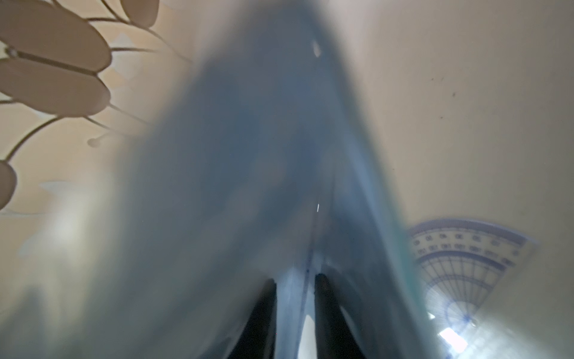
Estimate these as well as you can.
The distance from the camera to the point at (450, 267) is 3.8 inches.
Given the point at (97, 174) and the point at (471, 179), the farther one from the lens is the point at (97, 174).
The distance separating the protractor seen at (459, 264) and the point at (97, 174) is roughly 22.7 inches.
